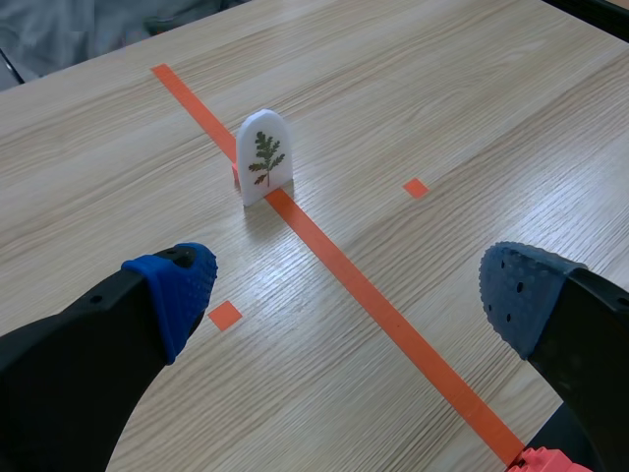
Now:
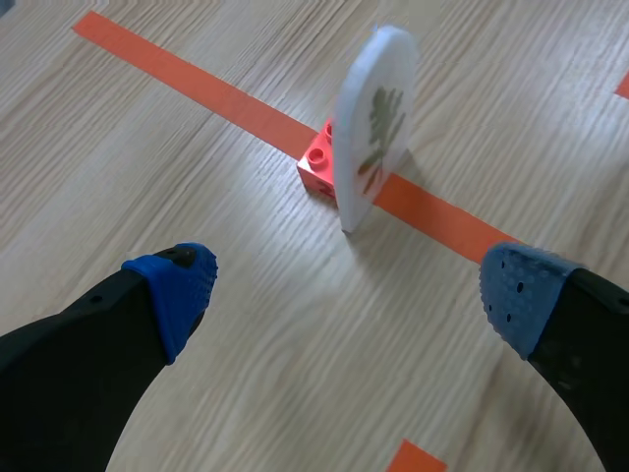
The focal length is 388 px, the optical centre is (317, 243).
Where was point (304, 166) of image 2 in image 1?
[233, 165]
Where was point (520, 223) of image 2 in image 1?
[329, 227]
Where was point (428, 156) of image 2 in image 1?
[302, 185]
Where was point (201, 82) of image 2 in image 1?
[207, 117]
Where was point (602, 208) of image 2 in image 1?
[370, 232]
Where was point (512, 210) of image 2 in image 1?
[328, 220]
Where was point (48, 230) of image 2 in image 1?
[92, 159]
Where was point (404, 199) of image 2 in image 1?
[280, 200]
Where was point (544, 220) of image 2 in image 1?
[341, 229]
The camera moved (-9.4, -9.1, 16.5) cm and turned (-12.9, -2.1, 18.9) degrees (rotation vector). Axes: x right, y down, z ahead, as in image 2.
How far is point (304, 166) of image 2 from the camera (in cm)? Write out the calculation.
In image 1: (233, 165)
Lens distortion: small
Corrected for the turn = (233, 165) rotated by (12.9, 2.1, -18.9) degrees = (206, 103)
Disparity in x = 206 - 304 = -98 px
Pixels from centre = 206 - 317 = -111 px
Depth = (focal length × move right - pixels from centre × move ahead) / disparity = (388 × (-9.4) - (-111) × 16.5) / (-98) = (-3647.2 - (-1831.5)) / (-98) = -1815.7 / (-98) = 18.5 cm
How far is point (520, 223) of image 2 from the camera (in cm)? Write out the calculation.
In image 1: (329, 227)
Lens distortion: small
Corrected for the turn = (329, 227) rotated by (12.9, 2.1, -18.9) degrees = (323, 133)
Disparity in x = 323 - 520 = -197 px
Pixels from centre = 323 - 317 = 6 px
Depth = (focal length × move right - pixels from centre × move ahead) / disparity = (388 × (-9.4) - 6 × 16.5) / (-197) = (-3647.2 - 99) / (-197) = -3746.2 / (-197) = 19.0 cm
